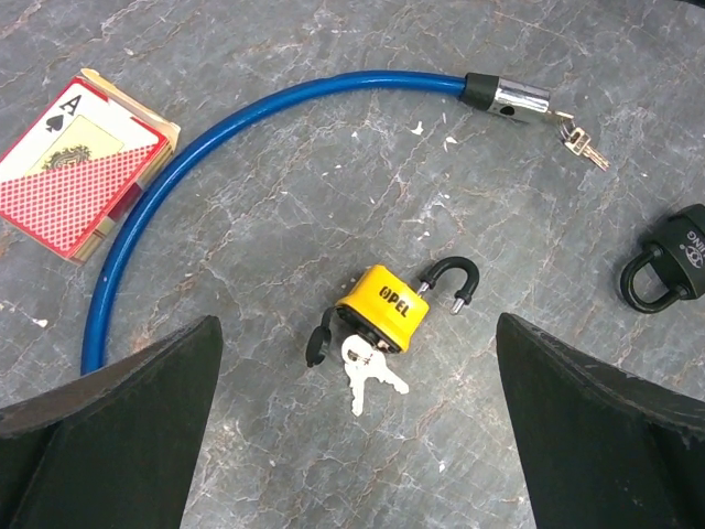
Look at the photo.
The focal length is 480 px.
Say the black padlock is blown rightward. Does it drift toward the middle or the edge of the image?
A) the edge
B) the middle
A
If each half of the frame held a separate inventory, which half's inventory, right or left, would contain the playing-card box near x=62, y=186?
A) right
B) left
B
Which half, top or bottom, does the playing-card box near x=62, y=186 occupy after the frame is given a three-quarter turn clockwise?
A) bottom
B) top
A
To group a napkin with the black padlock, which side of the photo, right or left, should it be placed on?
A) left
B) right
B
